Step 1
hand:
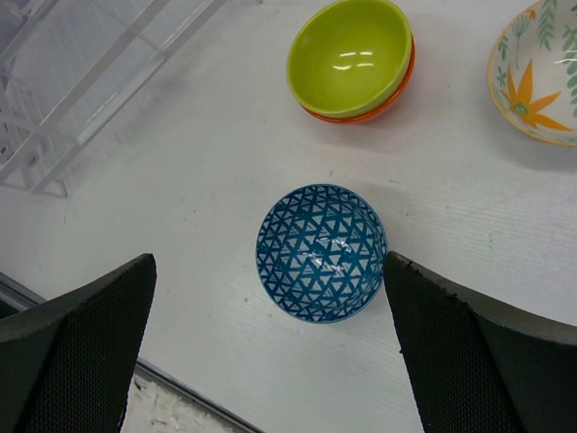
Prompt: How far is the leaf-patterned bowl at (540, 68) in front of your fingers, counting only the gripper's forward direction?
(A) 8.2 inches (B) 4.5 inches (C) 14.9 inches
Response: A

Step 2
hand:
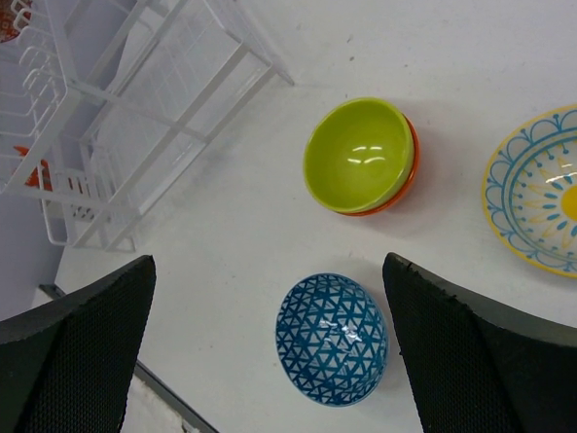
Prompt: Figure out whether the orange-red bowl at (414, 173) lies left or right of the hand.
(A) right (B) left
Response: A

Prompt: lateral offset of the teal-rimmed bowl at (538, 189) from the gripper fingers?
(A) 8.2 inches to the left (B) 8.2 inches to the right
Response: B

